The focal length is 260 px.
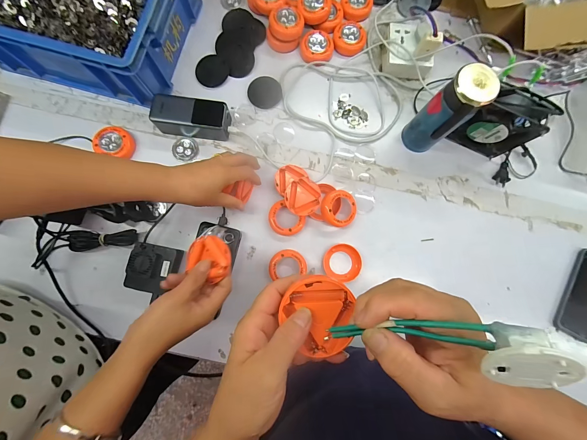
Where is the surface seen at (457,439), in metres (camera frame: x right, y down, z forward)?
(0.129, 0.173, 0.207)

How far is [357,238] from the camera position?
491 mm

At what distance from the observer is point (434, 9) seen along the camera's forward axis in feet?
1.829

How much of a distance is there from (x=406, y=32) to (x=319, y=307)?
0.553 meters

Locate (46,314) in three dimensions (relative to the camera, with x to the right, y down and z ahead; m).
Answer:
(-0.376, 0.144, 0.399)

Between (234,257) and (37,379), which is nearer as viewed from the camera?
(37,379)

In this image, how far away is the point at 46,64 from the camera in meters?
0.481

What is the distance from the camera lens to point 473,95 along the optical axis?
14.18 inches

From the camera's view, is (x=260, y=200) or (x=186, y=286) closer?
(x=186, y=286)

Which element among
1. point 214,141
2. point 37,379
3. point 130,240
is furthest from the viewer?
point 214,141

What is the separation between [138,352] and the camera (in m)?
0.280

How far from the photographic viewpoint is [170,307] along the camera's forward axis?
0.992 ft

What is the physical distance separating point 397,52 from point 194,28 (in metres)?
0.409

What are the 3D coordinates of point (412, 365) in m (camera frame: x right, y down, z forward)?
(0.072, 0.089, 0.159)

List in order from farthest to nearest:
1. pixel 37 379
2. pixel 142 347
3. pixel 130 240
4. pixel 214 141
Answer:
pixel 214 141 > pixel 130 240 > pixel 37 379 > pixel 142 347

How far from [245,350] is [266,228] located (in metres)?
0.297

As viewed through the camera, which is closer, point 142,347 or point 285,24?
point 142,347

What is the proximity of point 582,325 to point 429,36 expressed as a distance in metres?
0.586

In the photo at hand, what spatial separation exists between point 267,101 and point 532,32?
1.797 feet

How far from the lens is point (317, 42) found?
52.0 cm

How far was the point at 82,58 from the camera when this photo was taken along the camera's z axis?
40.1 centimetres

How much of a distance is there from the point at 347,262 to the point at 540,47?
580 millimetres

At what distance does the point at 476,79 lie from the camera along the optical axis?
1.168 ft
